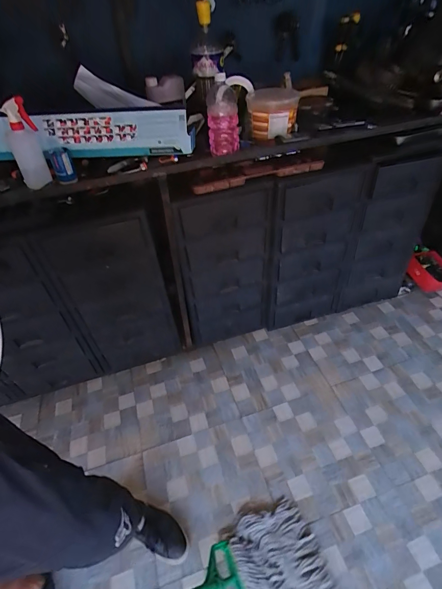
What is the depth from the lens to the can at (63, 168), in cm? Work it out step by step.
Edges: (54, 148), (71, 183)
True size across the view ≈ 11.2 cm
Apparent size = √((71 - 54)² + (183 - 148)²) = 39 px
Focal length ≈ 320 px
Depth = focal length · true size / apparent size = 320 · 11.2 / 39 = 91.9 cm
